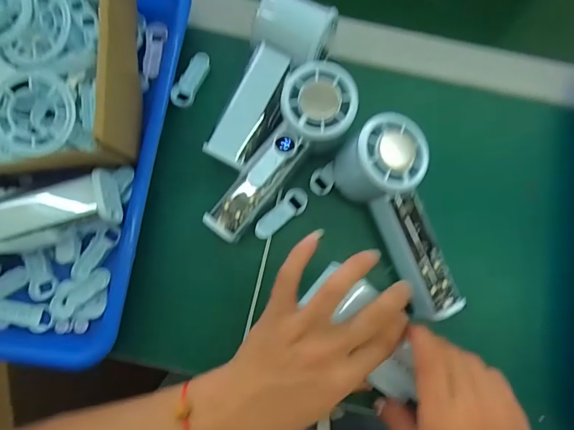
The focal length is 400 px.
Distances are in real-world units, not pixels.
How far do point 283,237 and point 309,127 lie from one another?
9.8 centimetres

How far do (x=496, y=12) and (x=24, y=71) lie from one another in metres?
1.447

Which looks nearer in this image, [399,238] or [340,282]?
[340,282]

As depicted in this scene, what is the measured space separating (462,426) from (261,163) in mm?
218

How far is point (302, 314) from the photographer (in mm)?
253

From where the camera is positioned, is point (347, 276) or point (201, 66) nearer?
point (347, 276)

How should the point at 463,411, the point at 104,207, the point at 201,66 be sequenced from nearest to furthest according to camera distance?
the point at 463,411 < the point at 104,207 < the point at 201,66

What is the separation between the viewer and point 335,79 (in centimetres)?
29.7

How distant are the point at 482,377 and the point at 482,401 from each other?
2.2 centimetres

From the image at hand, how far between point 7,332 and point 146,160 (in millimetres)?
170

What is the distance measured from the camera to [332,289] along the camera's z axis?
10.05 inches

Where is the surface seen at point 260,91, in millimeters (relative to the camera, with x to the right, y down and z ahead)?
(-21, -102, 329)

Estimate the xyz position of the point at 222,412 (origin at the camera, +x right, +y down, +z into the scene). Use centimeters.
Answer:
(-3.8, 11.9, 24.2)

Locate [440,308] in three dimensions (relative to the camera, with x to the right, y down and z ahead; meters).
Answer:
(0.116, 0.070, 0.293)

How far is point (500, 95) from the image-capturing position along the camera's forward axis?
0.360m

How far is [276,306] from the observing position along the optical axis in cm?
25.7

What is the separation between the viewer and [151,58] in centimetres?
35.8

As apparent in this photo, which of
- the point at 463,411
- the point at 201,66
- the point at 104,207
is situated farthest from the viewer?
the point at 201,66

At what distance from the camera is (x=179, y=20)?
0.344 m

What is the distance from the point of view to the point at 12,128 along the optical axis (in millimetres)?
279

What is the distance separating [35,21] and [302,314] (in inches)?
10.82

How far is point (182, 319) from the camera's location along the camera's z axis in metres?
0.331
